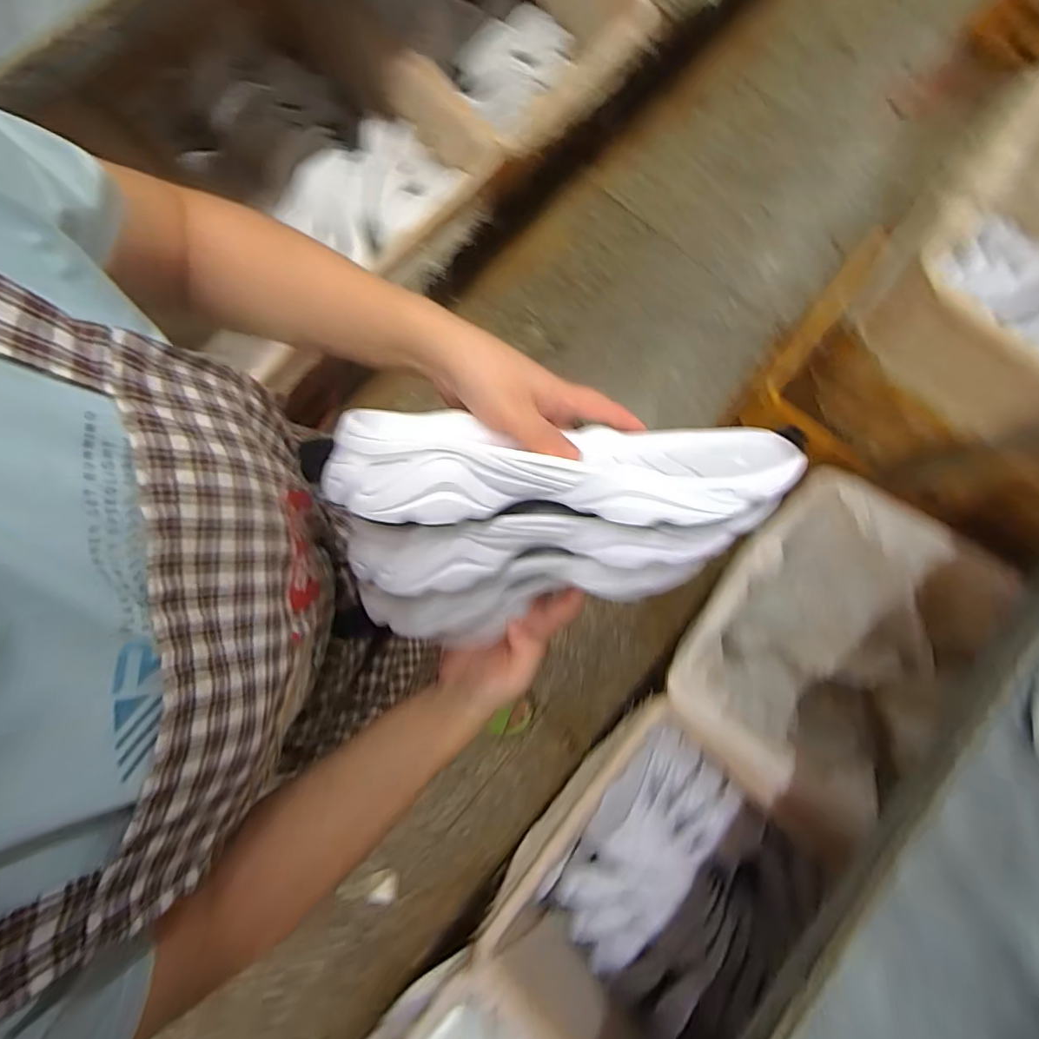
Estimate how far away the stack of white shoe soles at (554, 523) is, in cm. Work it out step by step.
Endpoints: (321, 472), (783, 499)
True size ≈ 28.0 cm
Size in the image = √((783 − 321)² + (499 − 472)²) = 463 px
Focal length ≈ 520 px
Distance from the camera = focal length × true size ÷ size in the image = 520 × 28.0 ÷ 463 = 31.4 cm
